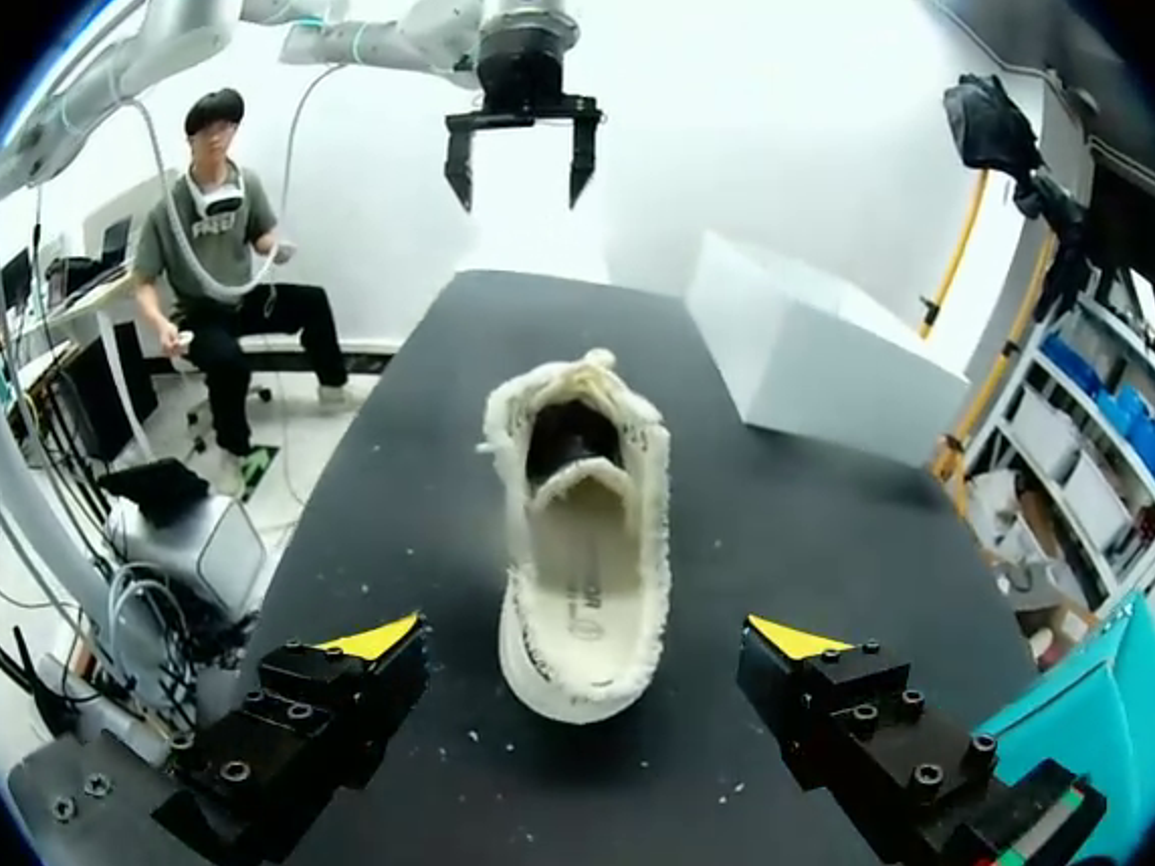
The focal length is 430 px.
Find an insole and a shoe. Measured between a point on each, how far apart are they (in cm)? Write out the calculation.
Insole: pixel (582, 608), depth ≈ 21.2 cm
Shoe: pixel (578, 447), depth ≈ 22.9 cm
Offset across the image ≈ 8.3 cm
Depth offset = 22.9 − 21.2 = 1.7 cm
Total distance = √(offset across the image² + depth offset²) = √(8.3² + 1.7²) = 8.5 cm
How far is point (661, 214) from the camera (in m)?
1.297
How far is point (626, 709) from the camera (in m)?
0.192
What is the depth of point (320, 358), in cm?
124.2
